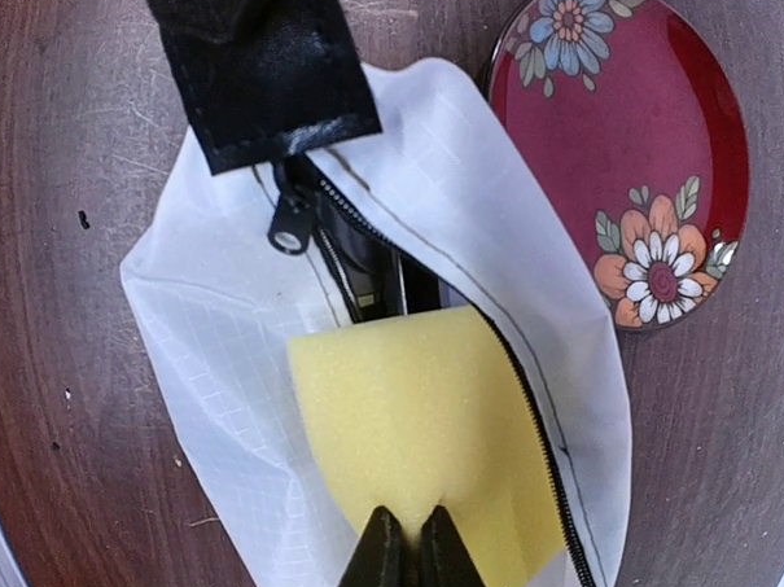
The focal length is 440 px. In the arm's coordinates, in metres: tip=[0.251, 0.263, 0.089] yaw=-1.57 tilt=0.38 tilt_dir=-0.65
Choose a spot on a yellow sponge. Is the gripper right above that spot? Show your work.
Yellow sponge: pixel (417, 420)
Spot straight below the gripper: (361, 406)
Gap right in the picture ≈ 0.000 m
Gap up in the picture ≈ 0.029 m, ignoring height (the point only appears below the landing spot because of the viewpoint)
Picture right, in the arm's axes = (cos(yaw), sin(yaw)) = (cos(-1.57), sin(-1.57)) = (0.001, -1.000)
Picture up, in the arm's axes = (-sin(yaw), cos(yaw)) = (1.000, 0.001)
Move = gap right × picture right + gap up × picture up = 0.000 × (0.001, -1.000) + 0.029 × (1.000, 0.001) = (0.029, 0.000) m
Target = tip + move = (0.251, 0.263) + (0.029, 0.000) = (0.280, 0.263) m
Length of the move = √(0.029² + 0.000²) = 0.029 m
Lined up (within 0.02 m)? 0.029 ≥ 0.02, so no
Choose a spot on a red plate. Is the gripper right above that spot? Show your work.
Red plate: pixel (613, 100)
Spot straight below the gripper: (361, 406)
Gap right in the picture ≈ 0.110 m
Gap up in the picture ≈ 0.127 m
Picture right, in the arm's axes = (cos(yaw), sin(yaw)) = (cos(-1.57), sin(-1.57)) = (0.001, -1.000)
Picture up, in the arm's axes = (-sin(yaw), cos(yaw)) = (1.000, 0.001)
Move = gap right × picture right + gap up × picture up = 0.110 × (0.001, -1.000) + 0.127 × (1.000, 0.001) = (0.127, -0.110) m
Target = tip + move = (0.251, 0.263) + (0.127, -0.110) = (0.378, 0.153) m
Length of the move = √(0.127² + (-0.110)²) = 0.168 m
Lined up (within 0.02 m)? 0.168 ≥ 0.02, so no
